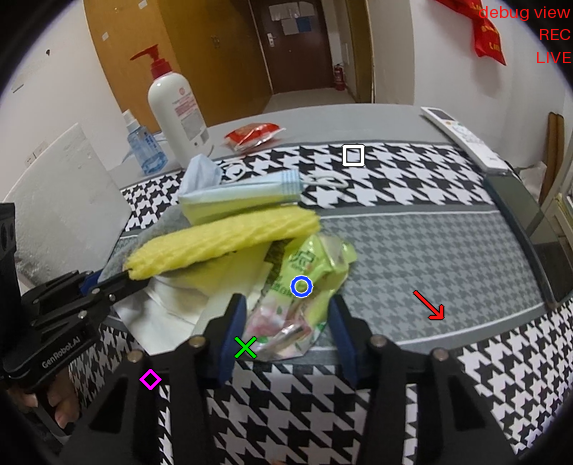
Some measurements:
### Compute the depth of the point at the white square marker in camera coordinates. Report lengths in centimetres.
It's about 23 centimetres away.

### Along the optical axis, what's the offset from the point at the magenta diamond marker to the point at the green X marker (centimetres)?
Something like 5 centimetres.

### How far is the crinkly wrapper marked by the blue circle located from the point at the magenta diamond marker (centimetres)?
That's roughly 8 centimetres.

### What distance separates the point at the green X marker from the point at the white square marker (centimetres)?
It's about 22 centimetres.

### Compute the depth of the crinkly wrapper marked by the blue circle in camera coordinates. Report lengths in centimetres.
Estimated at 11 centimetres.

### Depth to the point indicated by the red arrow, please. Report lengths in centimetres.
11 centimetres, roughly.

